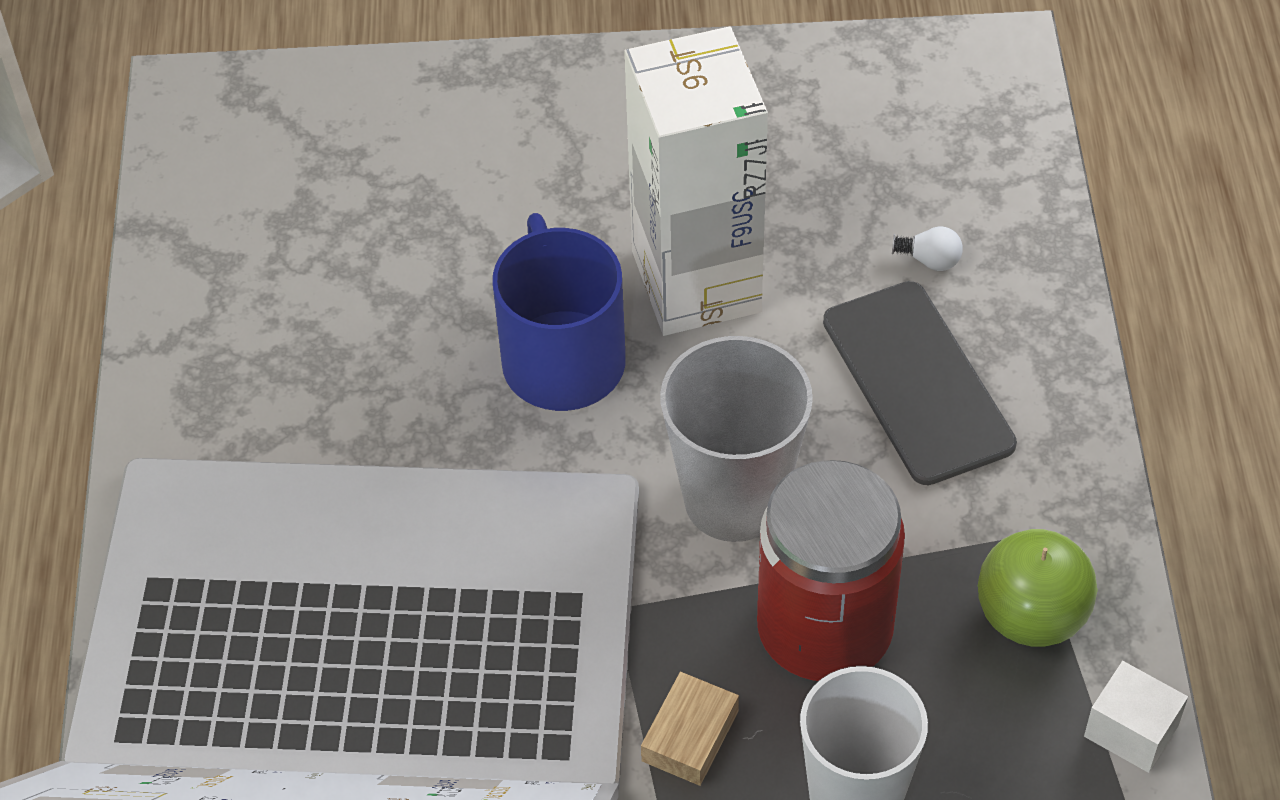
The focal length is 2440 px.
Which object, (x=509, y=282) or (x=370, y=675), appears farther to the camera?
(x=509, y=282)

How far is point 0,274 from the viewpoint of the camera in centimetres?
270.3

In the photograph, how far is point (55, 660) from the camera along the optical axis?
241.3 centimetres

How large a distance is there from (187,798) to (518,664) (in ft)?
0.815

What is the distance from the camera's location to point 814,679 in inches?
56.10

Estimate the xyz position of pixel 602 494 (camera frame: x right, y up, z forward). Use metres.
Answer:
(-0.023, -0.058, 1.499)

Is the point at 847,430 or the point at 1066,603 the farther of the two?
the point at 847,430

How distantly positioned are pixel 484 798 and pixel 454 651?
0.532 feet

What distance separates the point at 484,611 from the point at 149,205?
0.410m

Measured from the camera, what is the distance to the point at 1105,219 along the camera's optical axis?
106.88 inches

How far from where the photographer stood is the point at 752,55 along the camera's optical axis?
1.729 metres

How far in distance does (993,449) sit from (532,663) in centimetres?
32.1

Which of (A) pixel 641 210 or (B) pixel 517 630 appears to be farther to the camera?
(A) pixel 641 210

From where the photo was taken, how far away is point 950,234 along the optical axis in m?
1.593

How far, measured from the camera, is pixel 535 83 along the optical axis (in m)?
1.718

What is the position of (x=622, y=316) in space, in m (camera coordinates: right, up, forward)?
(-0.011, 0.052, 1.527)

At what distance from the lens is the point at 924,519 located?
4.913ft

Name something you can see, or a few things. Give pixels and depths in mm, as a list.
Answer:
- phone (919, 383): 1548 mm
- box (696, 178): 1468 mm
